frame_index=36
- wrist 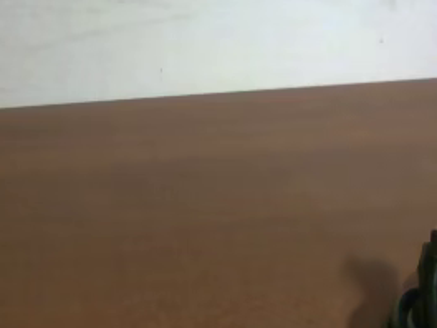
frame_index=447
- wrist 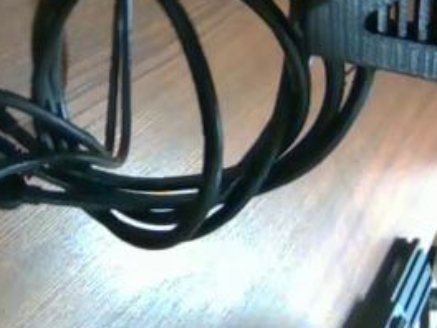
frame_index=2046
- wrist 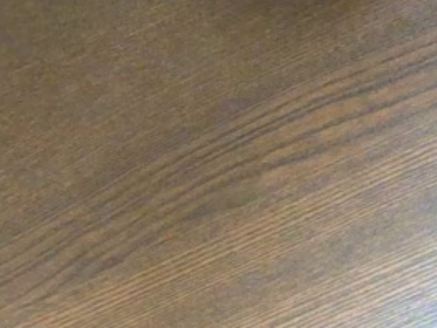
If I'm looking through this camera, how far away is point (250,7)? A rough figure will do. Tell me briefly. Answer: The estimated depth of point (250,7) from the camera is 30cm.
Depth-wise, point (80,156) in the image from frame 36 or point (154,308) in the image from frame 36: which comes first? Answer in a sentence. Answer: The nearer to the camera, of point (80,156) in the image from frame 36 and point (154,308) in the image from frame 36, is point (154,308) in the image from frame 36.
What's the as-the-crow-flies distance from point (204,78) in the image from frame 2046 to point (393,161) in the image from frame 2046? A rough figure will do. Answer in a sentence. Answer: Measured point to point, point (204,78) in the image from frame 2046 and point (393,161) in the image from frame 2046 are 11cm apart.
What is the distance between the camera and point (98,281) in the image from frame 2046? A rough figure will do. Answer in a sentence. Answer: The distance from the camera to point (98,281) in the image from frame 2046 is 27cm.
